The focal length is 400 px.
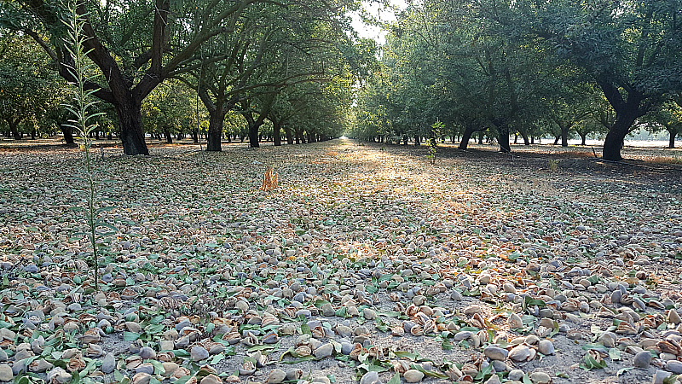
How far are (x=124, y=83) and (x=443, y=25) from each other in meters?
14.2

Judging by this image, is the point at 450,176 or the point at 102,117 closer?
the point at 450,176

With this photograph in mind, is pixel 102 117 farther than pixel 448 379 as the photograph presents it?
Yes

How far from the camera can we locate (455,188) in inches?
425

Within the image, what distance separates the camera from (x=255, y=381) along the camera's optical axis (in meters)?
2.41

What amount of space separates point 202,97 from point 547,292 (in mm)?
23314

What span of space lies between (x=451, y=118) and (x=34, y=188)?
76.6 feet

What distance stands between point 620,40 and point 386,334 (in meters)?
16.1

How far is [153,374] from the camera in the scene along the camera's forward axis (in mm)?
2484

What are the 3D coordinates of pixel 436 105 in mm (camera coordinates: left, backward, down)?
(-6198, -25969, -5642)

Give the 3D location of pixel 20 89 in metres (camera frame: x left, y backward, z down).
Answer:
(16.90, -21.03, -5.42)

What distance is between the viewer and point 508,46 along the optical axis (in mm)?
18297

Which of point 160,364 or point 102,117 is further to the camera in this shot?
point 102,117

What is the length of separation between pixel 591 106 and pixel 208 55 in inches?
1020

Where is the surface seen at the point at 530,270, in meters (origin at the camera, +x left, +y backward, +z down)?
(-2.09, -4.38, 0.87)

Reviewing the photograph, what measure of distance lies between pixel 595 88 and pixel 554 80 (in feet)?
6.50

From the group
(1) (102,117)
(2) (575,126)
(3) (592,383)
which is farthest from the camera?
(2) (575,126)

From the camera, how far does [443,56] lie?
878 inches

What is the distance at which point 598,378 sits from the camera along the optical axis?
7.95 ft

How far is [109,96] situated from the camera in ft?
53.8

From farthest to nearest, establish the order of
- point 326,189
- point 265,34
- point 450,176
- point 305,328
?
point 265,34 > point 450,176 > point 326,189 > point 305,328

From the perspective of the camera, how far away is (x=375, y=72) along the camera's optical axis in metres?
18.6

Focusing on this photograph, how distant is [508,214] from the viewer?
7.23m
